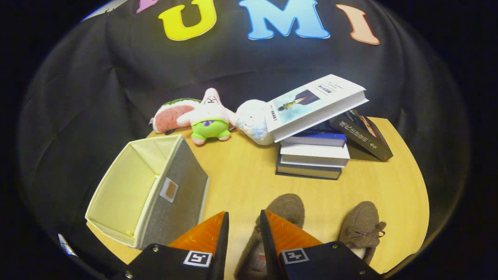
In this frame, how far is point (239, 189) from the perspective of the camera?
0.360 meters

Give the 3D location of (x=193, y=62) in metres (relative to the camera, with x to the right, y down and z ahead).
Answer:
(-0.256, -0.430, 0.616)

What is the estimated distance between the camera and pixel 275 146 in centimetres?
47.0

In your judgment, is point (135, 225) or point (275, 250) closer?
point (275, 250)

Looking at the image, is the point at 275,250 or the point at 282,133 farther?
the point at 282,133

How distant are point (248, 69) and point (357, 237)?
0.734 metres

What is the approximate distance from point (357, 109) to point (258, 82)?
519 millimetres

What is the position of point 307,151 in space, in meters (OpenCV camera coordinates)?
(0.133, 0.026, 0.331)

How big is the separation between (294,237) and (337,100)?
0.949ft

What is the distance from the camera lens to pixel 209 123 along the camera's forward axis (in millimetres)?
484

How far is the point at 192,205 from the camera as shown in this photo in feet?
0.927

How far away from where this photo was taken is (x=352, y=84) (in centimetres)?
27.6

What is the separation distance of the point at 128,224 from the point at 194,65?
76.6cm

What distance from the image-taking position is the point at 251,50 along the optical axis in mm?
560

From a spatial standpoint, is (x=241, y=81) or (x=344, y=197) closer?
(x=344, y=197)

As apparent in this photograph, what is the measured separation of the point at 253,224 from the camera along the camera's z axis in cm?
27.4

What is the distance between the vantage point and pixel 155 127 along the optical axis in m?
0.635

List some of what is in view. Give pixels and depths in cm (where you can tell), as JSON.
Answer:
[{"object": "box", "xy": [147, 196]}, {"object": "worktop", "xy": [244, 178], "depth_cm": 38.8}]
